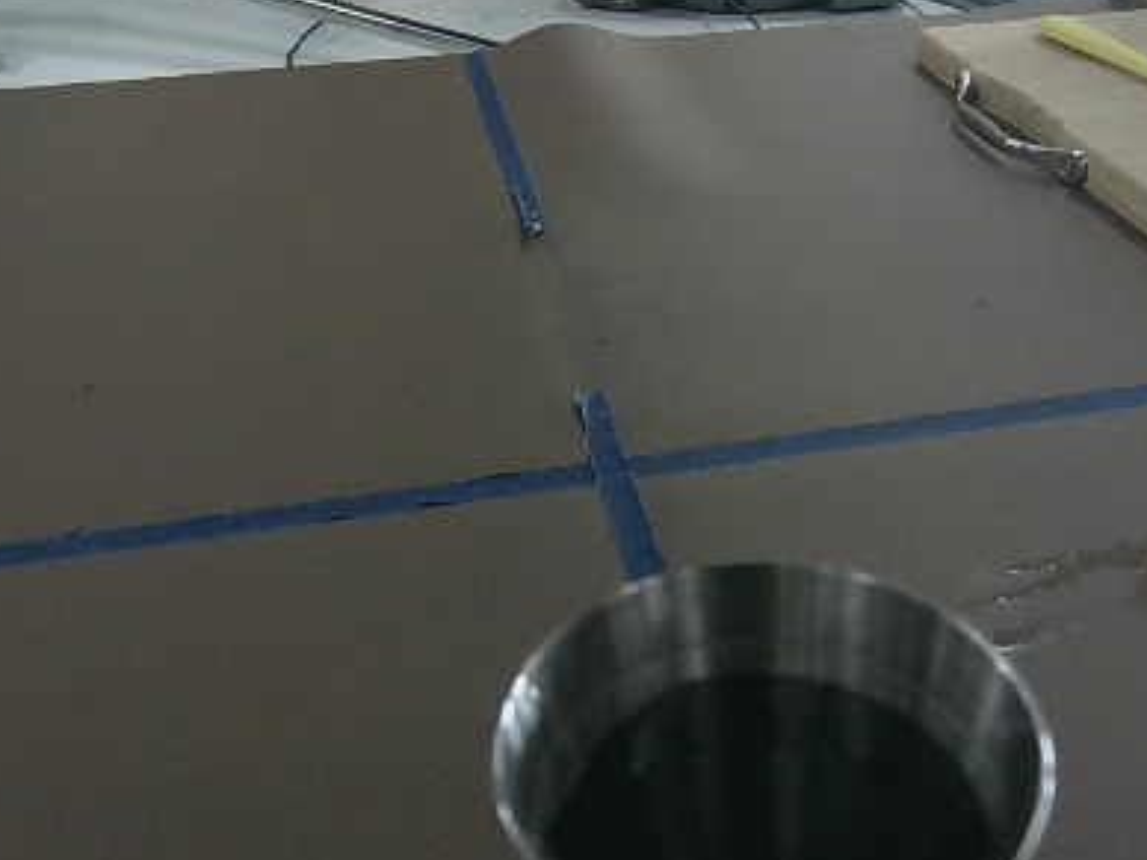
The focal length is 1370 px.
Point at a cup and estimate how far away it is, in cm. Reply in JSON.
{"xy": [770, 766], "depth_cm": 14.3}
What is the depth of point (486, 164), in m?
0.57
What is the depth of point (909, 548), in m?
0.33
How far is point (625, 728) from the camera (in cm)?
13.8
